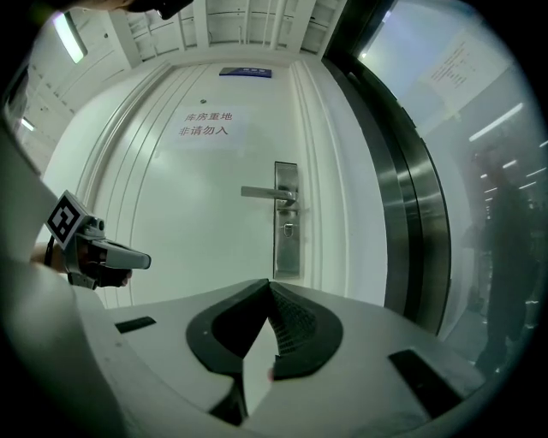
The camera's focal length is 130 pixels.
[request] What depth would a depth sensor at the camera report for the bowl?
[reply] This image doesn't seem to have a bowl in it.
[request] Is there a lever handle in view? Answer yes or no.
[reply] Yes.
